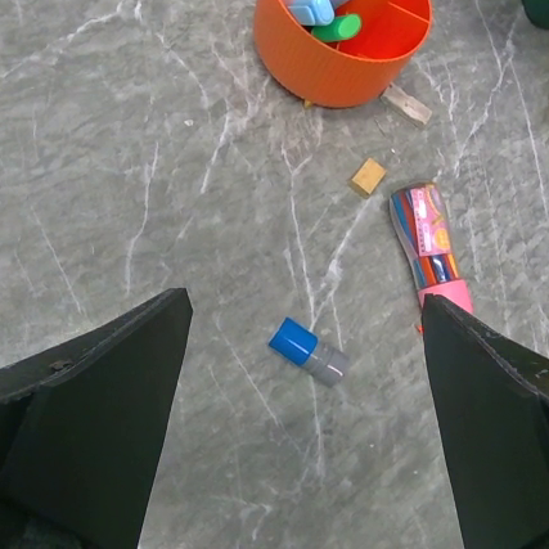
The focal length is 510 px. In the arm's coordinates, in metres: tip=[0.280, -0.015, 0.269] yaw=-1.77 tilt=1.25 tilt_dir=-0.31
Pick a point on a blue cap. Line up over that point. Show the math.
Blue cap: pixel (293, 342)
Going straight down, the gripper lands at: (208, 378)
Gap right in the picture ≈ 0.059 m
Gap up in the picture ≈ 0.027 m
Picture right, in the arm's axes = (cos(yaw), sin(yaw)) = (cos(-1.77), sin(-1.77)) = (-0.198, -0.980)
Picture up, in the arm's axes = (-sin(yaw), cos(yaw)) = (0.980, -0.198)
Move = gap right × picture right + gap up × picture up = 0.059 × (-0.198, -0.980) + 0.027 × (0.980, -0.198) = (0.015, -0.063) m
New position = tip + move = (0.280, -0.015) + (0.015, -0.063) = (0.295, -0.078) m
Distance to move = √(0.015² + (-0.063)²) = 0.065 m
Lined up to begin with (within 0.02 m)? 0.065 ≥ 0.02, so no
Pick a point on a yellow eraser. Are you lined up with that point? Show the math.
Yellow eraser: pixel (368, 176)
Going straight down, the gripper lands at: (208, 378)
Gap right in the picture ≈ 0.129 m
Gap up in the picture ≈ 0.186 m
Picture right, in the arm's axes = (cos(yaw), sin(yaw)) = (cos(-1.77), sin(-1.77)) = (-0.198, -0.980)
Picture up, in the arm's axes = (-sin(yaw), cos(yaw)) = (0.980, -0.198)
Move = gap right × picture right + gap up × picture up = 0.129 × (-0.198, -0.980) + 0.186 × (0.980, -0.198) = (0.157, -0.163) m
New position = tip + move = (0.280, -0.015) + (0.157, -0.163) = (0.437, -0.178) m
Distance to move = √(0.157² + (-0.163)²) = 0.226 m
Lined up (within 0.02 m)? 0.226 ≥ 0.02, so no
